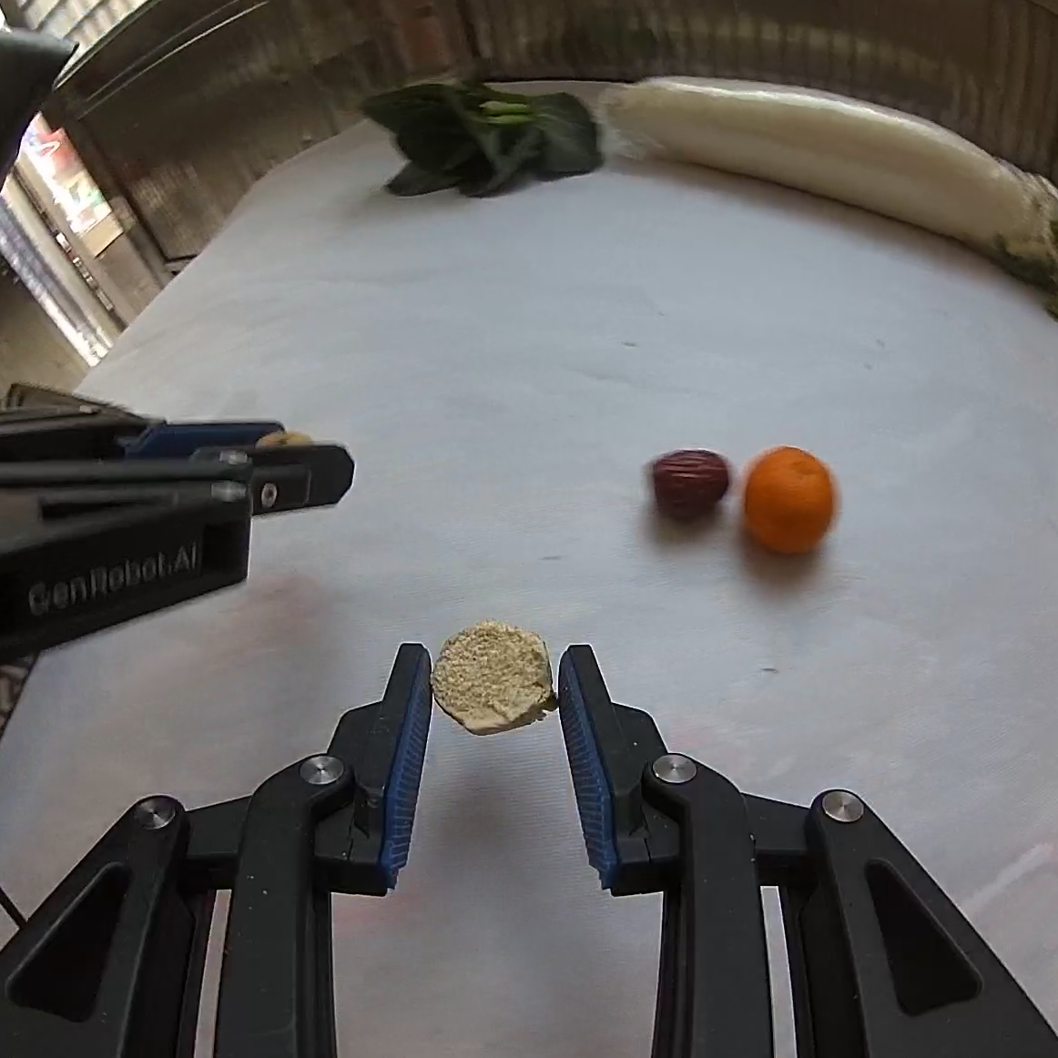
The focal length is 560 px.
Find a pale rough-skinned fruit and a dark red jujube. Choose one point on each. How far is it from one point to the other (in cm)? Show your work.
Pale rough-skinned fruit: pixel (494, 687), depth ≈ 11.2 cm
Dark red jujube: pixel (690, 483), depth ≈ 16.1 cm
Gap across the image ≈ 7.5 cm
Depth gap = 16.1 − 11.2 = 4.9 cm
Distance = √(gap across the image² + depth gap²) = √(7.5² + 4.9²) = 9.0 cm
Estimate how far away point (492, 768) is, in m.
0.145
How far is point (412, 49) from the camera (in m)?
0.450
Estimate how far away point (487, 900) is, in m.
0.125
